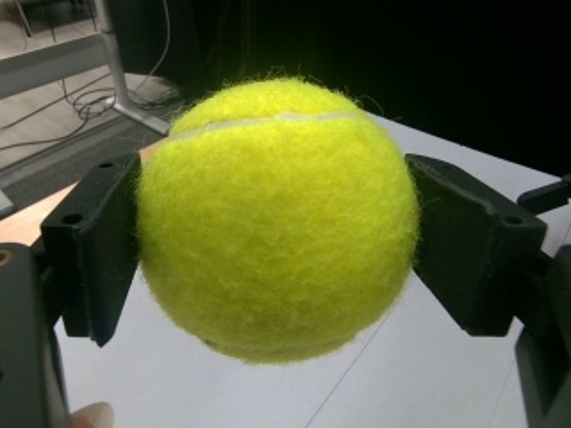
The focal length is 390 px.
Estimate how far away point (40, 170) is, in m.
1.689
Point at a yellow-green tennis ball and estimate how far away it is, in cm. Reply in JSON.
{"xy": [275, 198], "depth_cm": 7.8}
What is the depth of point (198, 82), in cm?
193.2
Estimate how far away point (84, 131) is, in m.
1.951
